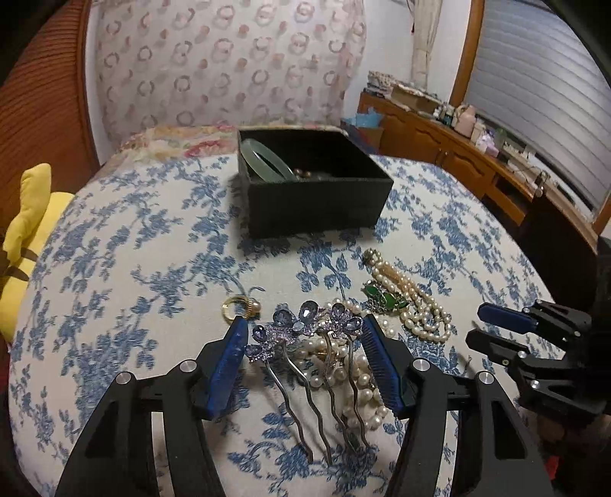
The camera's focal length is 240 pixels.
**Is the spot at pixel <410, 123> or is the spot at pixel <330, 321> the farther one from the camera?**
Of the spot at pixel <410, 123> and the spot at pixel <330, 321>, the one sitting further away is the spot at pixel <410, 123>.

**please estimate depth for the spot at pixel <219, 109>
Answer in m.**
In this image, the depth of the spot at pixel <219, 109> is roughly 1.60 meters.

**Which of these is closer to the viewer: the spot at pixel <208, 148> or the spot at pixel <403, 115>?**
From the camera's viewpoint, the closer of the spot at pixel <208, 148> and the spot at pixel <403, 115> is the spot at pixel <208, 148>.

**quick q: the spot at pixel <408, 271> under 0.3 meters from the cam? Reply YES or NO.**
YES

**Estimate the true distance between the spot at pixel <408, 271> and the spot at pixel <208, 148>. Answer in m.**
Straight-line distance, the spot at pixel <408, 271> to the spot at pixel <208, 148>: 1.09 meters.

